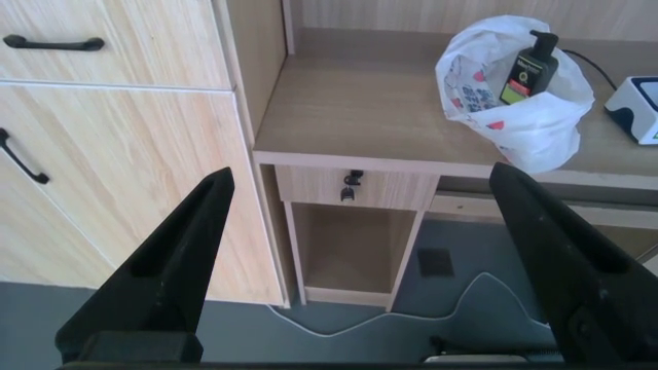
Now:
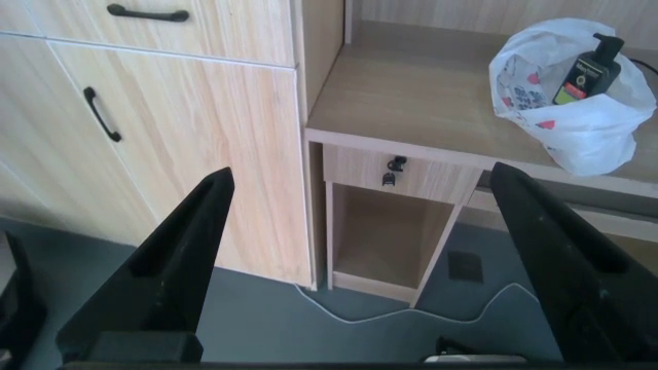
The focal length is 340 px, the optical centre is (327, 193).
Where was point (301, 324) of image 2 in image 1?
[278, 345]
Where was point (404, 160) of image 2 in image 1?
[361, 174]
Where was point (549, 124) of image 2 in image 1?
[499, 125]
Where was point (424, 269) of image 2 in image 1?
[395, 274]
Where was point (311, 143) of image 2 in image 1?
[261, 165]
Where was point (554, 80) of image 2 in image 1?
[499, 76]
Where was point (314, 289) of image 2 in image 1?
[287, 307]
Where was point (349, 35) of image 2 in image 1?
[291, 45]
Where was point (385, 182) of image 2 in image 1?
[343, 197]
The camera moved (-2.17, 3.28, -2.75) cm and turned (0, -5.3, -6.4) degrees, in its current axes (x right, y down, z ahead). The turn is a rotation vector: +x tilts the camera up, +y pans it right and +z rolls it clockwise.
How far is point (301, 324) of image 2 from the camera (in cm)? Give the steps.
Same point in image 1: (278, 345)
Lens distortion: small
Corrected for the turn = (278, 345) rotated by (0, 5.3, 6.4) degrees = (293, 339)
Parallax in y = 339 - 324 = 15 px
Pixels from centre = 339 - 193 = 146 px
Depth = (focal length * move down - pixels from centre * move ahead) / parallax = (340 * 3.28 - 146 * (-2.75)) / 15 = (1115.2 - (-401.5)) / 15 = 1516.7 / 15 = 101.1 cm
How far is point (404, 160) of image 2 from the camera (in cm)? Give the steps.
Same point in image 1: (361, 174)
Lens distortion: small
Corrected for the turn = (361, 174) rotated by (0, 5.3, 6.4) degrees = (395, 179)
Parallax in y = 179 - 160 = 19 px
Pixels from centre = 179 - 193 = -14 px
Depth = (focal length * move down - pixels from centre * move ahead) / parallax = (340 * 3.28 - (-14) * (-2.75)) / 19 = (1115.2 - 38.5) / 19 = 1076.7 / 19 = 56.7 cm
